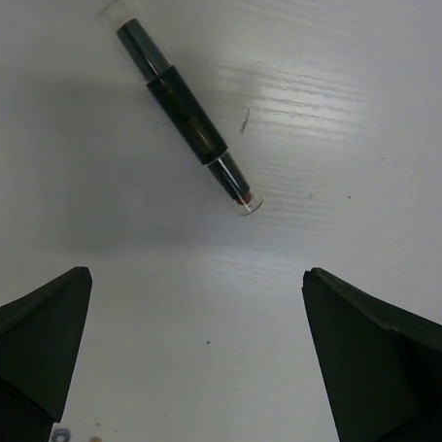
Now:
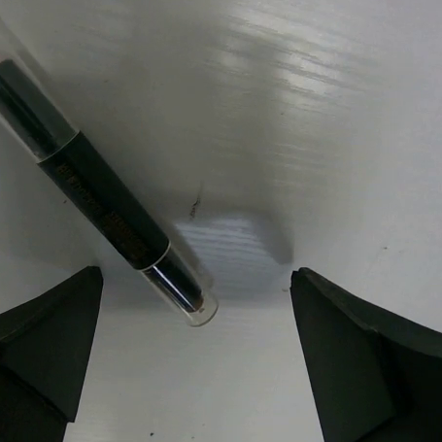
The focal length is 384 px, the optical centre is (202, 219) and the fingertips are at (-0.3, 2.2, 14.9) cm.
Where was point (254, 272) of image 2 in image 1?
[287, 179]
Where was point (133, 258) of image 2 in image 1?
[204, 153]
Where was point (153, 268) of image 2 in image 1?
[217, 161]
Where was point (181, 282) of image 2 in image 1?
[236, 176]
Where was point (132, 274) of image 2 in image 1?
[199, 176]
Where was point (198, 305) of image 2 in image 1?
[247, 200]
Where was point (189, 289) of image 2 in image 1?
[242, 182]
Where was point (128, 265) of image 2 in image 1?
[198, 163]
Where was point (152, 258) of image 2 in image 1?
[218, 151]
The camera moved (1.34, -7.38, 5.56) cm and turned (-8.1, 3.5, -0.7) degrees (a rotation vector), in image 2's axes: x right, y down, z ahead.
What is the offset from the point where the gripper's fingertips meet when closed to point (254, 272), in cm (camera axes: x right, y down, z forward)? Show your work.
Same point in image 1: (287, 179)
Lens distortion: small
With the camera's turn undone = (287, 179) rotated by (8.1, -3.5, 0.7) degrees = (265, 125)
Disparity in y = 125 - 272 = -147 px
Pixels from centre = 125 - 219 = -94 px
Depth = (focal length × move down - pixels from centre × move ahead) / disparity = (384 × (-7.38) - (-94) × 5.56) / (-147) = (-2833.92 - (-522.64)) / (-147) = -2311.28 / (-147) = 15.7 cm
Right of the camera = (x - centre x) × depth / focal length = (254 - 202) × 15.7 / 384 = 2.1 cm
Down from the camera = (y - centre y) × depth / focal length = (272 - 219) × 15.7 / 384 = 2.2 cm
From the fingertips = (right, down, depth) - fingertips = (2.1, 2.2, 15.7) - (-0.3, 2.2, 14.9) = (2.4, 0.0, 0.8) cm
If I closed now, would that point be between the fingertips? maybe
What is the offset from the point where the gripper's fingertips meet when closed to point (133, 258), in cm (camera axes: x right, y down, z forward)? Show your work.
Same point in image 1: (204, 153)
Lens distortion: small
With the camera's turn undone = (204, 153) rotated by (8.1, -3.5, 0.7) degrees = (181, 95)
Disparity in y = 95 - 258 = -163 px
Pixels from centre = 95 - 219 = -124 px
Depth = (focal length × move down - pixels from centre × move ahead) / disparity = (384 × (-7.38) - (-124) × 5.56) / (-163) = (-2833.92 - (-689.44)) / (-163) = -2144.48 / (-163) = 13.2 cm
Right of the camera = (x - centre x) × depth / focal length = (133 - 202) × 13.2 / 384 = -2.4 cm
Down from the camera = (y - centre y) × depth / focal length = (258 - 219) × 13.2 / 384 = 1.3 cm
From the fingertips = (right, down, depth) - fingertips = (-2.4, 1.3, 13.2) - (-0.3, 2.2, 14.9) = (-2.1, -0.9, -1.7) cm
If I closed now, would that point be between the fingertips? no
